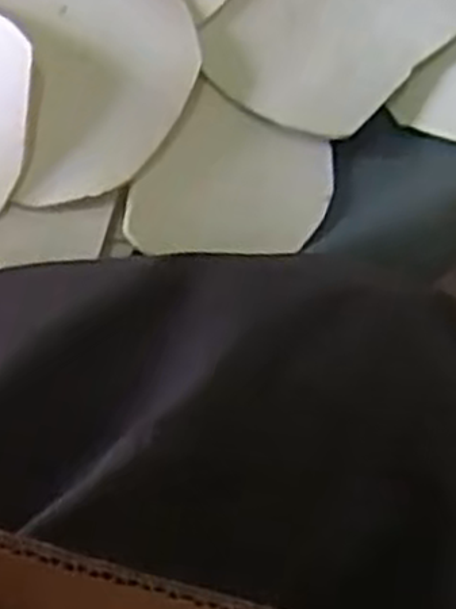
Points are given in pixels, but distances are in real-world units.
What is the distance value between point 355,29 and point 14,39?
151mm

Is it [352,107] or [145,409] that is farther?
[352,107]

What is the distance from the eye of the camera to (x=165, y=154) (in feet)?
1.411

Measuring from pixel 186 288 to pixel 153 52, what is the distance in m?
0.113

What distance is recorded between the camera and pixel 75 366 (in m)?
0.341

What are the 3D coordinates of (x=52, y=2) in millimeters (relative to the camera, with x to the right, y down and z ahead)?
(-71, -122, 413)

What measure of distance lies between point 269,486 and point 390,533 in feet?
0.151

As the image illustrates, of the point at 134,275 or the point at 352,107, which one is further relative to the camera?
the point at 352,107

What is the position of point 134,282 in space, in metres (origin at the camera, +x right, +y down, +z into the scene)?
(-0.033, -0.008, 0.364)

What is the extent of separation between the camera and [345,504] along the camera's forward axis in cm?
35.7

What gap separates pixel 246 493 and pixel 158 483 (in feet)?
0.102

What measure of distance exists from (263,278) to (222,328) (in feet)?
0.099

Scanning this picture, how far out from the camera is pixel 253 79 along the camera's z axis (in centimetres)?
44.2

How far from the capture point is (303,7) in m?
0.448

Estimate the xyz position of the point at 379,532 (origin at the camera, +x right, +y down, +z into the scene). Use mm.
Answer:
(52, 78, 360)

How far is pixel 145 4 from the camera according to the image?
1.362 feet

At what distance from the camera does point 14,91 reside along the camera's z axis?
0.393 metres

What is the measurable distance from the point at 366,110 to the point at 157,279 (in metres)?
0.136

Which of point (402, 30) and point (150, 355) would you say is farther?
point (402, 30)

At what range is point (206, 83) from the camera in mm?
431

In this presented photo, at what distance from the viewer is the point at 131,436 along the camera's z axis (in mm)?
334
